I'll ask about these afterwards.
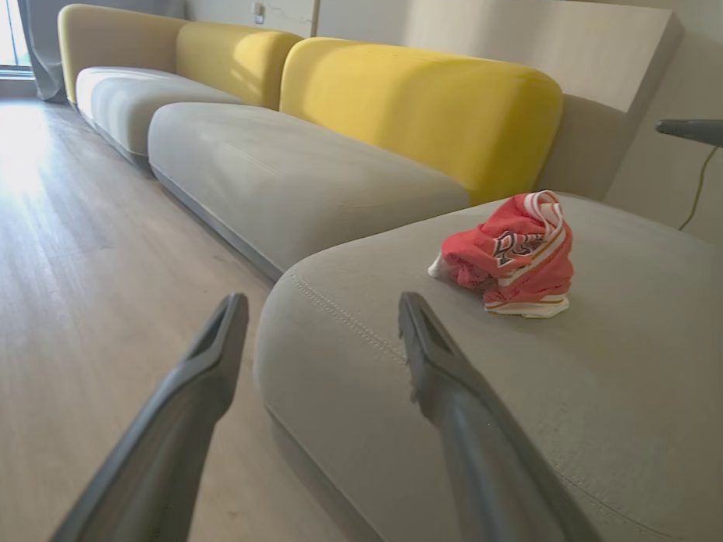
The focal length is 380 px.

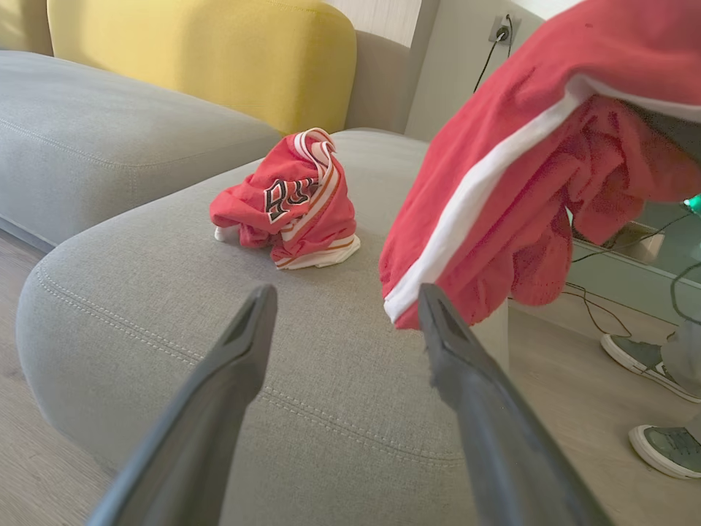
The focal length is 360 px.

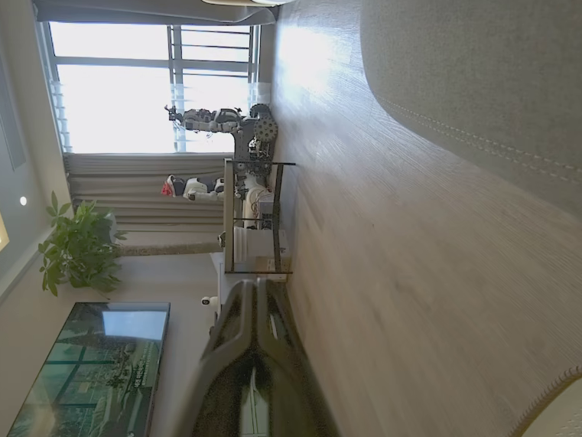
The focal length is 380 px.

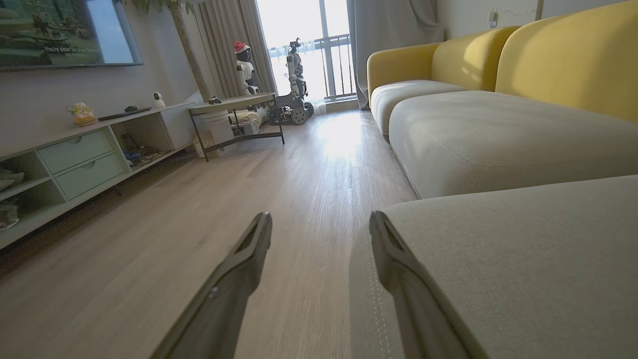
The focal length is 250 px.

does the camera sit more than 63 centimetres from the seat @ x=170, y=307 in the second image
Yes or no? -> no
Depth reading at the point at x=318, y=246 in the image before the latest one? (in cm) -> 194.5 centimetres
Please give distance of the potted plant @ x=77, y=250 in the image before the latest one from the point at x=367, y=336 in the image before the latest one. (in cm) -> 289.1 centimetres
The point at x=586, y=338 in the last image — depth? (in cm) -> 18.0 centimetres
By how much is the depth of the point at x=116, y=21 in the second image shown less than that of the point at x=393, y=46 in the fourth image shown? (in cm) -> 204.7 centimetres
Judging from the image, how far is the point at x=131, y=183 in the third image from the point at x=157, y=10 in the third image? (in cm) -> 165.9 centimetres
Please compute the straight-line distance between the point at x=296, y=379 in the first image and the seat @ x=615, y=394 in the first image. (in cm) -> 35.8 centimetres
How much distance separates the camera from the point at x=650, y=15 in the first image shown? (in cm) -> 105.1 centimetres
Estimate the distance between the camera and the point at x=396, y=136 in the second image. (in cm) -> 109.0 centimetres
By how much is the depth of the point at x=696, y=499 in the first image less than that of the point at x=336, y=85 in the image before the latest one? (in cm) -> 129.4 centimetres
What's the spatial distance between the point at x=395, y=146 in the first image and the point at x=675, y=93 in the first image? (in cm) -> 89.2 centimetres
